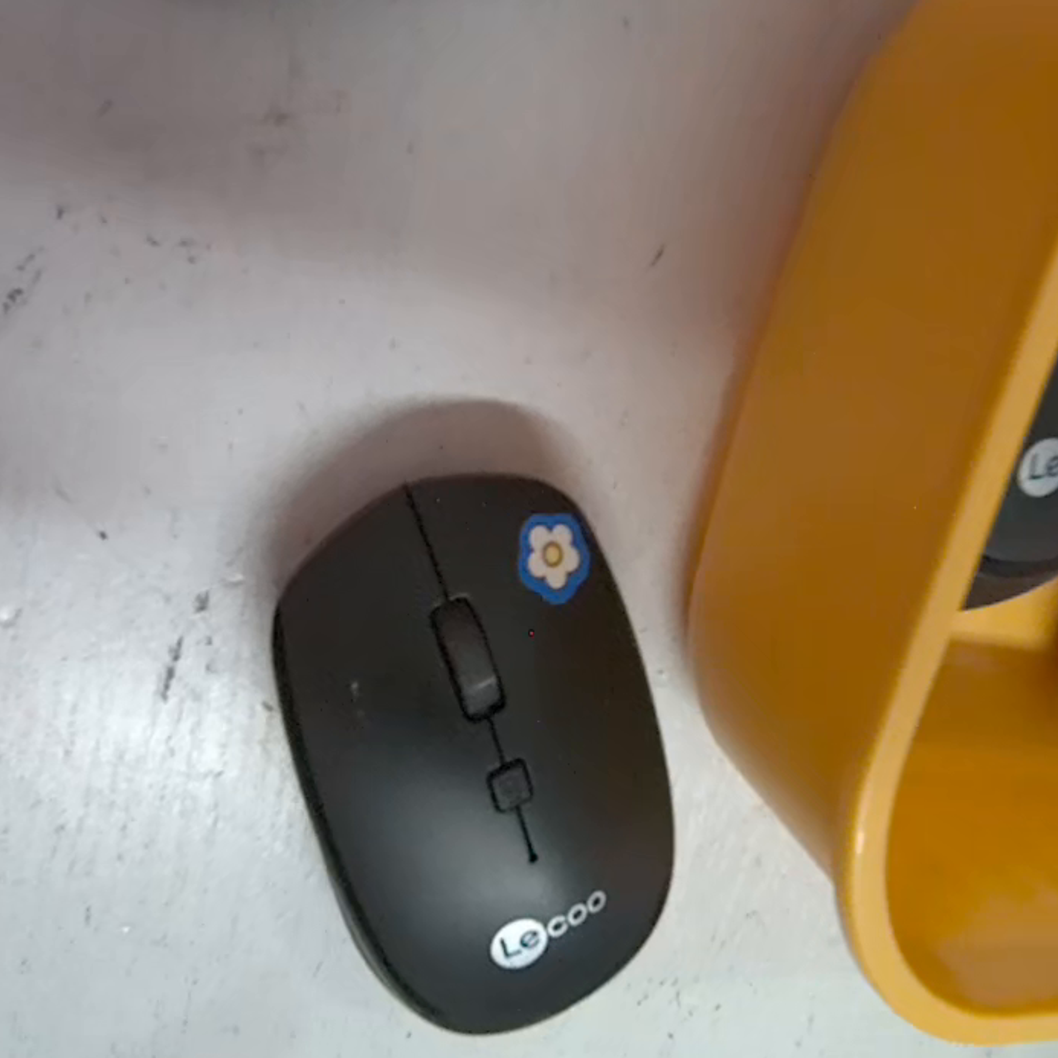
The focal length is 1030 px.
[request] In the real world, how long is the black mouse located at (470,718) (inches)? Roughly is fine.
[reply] roughly 3 inches
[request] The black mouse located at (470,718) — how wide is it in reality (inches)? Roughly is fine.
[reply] roughly 2 inches
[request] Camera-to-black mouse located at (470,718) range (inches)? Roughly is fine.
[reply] roughly 6 inches
